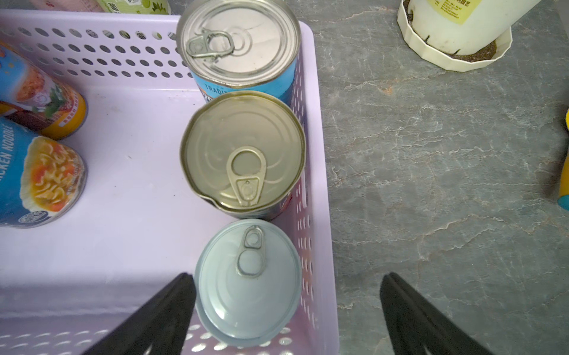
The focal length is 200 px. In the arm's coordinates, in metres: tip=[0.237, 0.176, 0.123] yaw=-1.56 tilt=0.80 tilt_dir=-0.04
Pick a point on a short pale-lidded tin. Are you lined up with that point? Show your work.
Short pale-lidded tin: pixel (249, 282)
Going straight down, the gripper lands at: (283, 274)
Error right in the image ~ -0.023 m
Error up in the image ~ -0.006 m
Image right, in the arm's axes = (cos(yaw), sin(yaw)) = (cos(-1.56), sin(-1.56)) = (0.011, -1.000)
Image up, in the arm's axes = (-sin(yaw), cos(yaw)) = (1.000, 0.011)
Move = error right * image right + error up * image up = -0.023 * (0.011, -1.000) + (-0.006) * (1.000, 0.011) = (-0.006, 0.023) m
New position = tip + move = (0.237, 0.176) + (-0.006, 0.023) = (0.231, 0.199) m
Distance to move = sqrt((-0.006)**2 + 0.023**2) = 0.024 m
Lined up (within 0.02 m)? 0.024 >= 0.02, so no
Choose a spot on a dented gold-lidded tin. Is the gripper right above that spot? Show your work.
Dented gold-lidded tin: pixel (243, 153)
Going straight down, the gripper lands at: (283, 274)
Error right in the image ~ -0.026 m
Error up in the image ~ 0.065 m
Image right, in the arm's axes = (cos(yaw), sin(yaw)) = (cos(-1.56), sin(-1.56)) = (0.011, -1.000)
Image up, in the arm's axes = (-sin(yaw), cos(yaw)) = (1.000, 0.011)
Move = error right * image right + error up * image up = -0.026 * (0.011, -1.000) + 0.065 * (1.000, 0.011) = (0.065, 0.027) m
New position = tip + move = (0.237, 0.176) + (0.065, 0.027) = (0.302, 0.203) m
Distance to move = sqrt(0.065**2 + 0.027**2) = 0.070 m
Lined up (within 0.02 m)? 0.070 >= 0.02, so no
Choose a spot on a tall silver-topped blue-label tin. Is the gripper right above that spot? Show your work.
Tall silver-topped blue-label tin: pixel (240, 43)
Going straight down, the gripper lands at: (283, 274)
Error right in the image ~ -0.034 m
Error up in the image ~ 0.141 m
Image right, in the arm's axes = (cos(yaw), sin(yaw)) = (cos(-1.56), sin(-1.56)) = (0.011, -1.000)
Image up, in the arm's axes = (-sin(yaw), cos(yaw)) = (1.000, 0.011)
Move = error right * image right + error up * image up = -0.034 * (0.011, -1.000) + 0.141 * (1.000, 0.011) = (0.141, 0.036) m
New position = tip + move = (0.237, 0.176) + (0.141, 0.036) = (0.378, 0.212) m
Distance to move = sqrt(0.141**2 + 0.036**2) = 0.146 m
Lined up (within 0.02 m)? 0.146 >= 0.02, so no
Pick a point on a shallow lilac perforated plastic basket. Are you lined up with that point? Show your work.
Shallow lilac perforated plastic basket: pixel (138, 246)
Going straight down, the gripper lands at: (283, 274)
Error right in the image ~ -0.140 m
Error up in the image ~ 0.015 m
Image right, in the arm's axes = (cos(yaw), sin(yaw)) = (cos(-1.56), sin(-1.56)) = (0.011, -1.000)
Image up, in the arm's axes = (-sin(yaw), cos(yaw)) = (1.000, 0.011)
Move = error right * image right + error up * image up = -0.140 * (0.011, -1.000) + 0.015 * (1.000, 0.011) = (0.013, 0.140) m
New position = tip + move = (0.237, 0.176) + (0.013, 0.140) = (0.250, 0.316) m
Distance to move = sqrt(0.013**2 + 0.140**2) = 0.141 m
Lined up (within 0.02 m)? 0.141 >= 0.02, so no
